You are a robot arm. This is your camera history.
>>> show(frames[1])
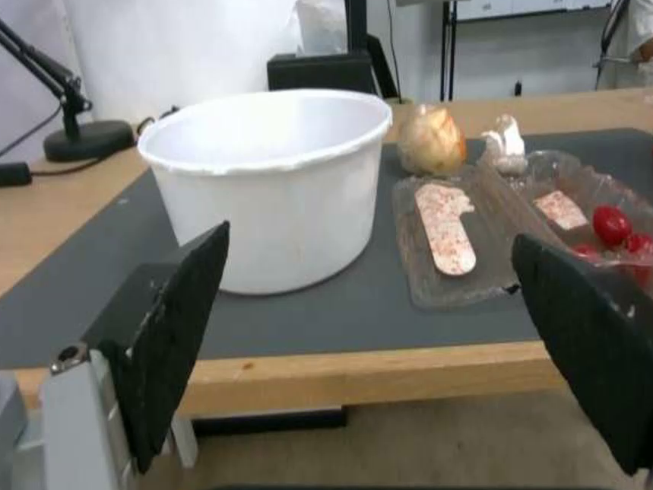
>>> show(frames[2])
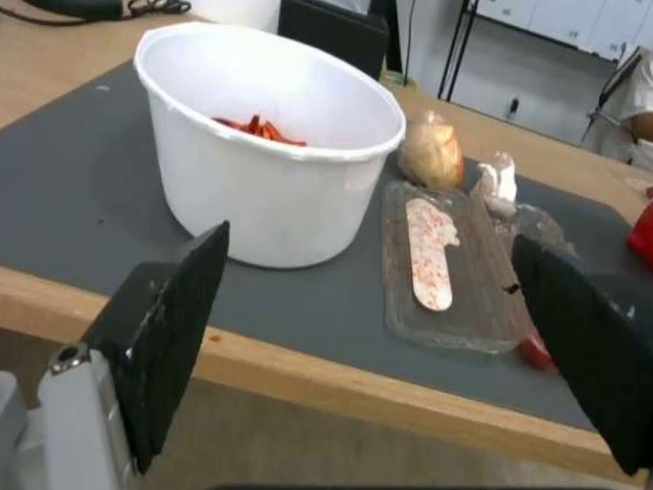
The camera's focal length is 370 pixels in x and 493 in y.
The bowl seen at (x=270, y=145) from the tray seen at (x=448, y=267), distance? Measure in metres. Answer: around 0.209 m
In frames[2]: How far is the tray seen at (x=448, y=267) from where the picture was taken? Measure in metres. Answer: around 0.355 m
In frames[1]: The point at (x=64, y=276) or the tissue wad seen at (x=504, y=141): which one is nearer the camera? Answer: the point at (x=64, y=276)
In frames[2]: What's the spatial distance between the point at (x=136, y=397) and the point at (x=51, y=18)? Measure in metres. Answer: around 0.670 m
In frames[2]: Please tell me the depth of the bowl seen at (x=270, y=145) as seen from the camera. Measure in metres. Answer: around 0.229 m
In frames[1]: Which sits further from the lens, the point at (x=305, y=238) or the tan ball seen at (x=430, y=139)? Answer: the tan ball seen at (x=430, y=139)
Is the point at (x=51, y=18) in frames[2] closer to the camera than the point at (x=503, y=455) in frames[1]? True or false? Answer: true
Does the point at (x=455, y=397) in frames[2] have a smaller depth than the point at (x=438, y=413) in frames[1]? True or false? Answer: true
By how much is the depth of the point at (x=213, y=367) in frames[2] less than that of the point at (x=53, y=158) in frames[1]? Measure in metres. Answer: 0.393 m
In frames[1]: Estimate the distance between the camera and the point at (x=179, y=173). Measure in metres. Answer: around 0.255 m
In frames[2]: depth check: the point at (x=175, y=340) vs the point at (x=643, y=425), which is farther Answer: the point at (x=175, y=340)
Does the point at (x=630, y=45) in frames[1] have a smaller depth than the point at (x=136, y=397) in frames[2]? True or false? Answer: false
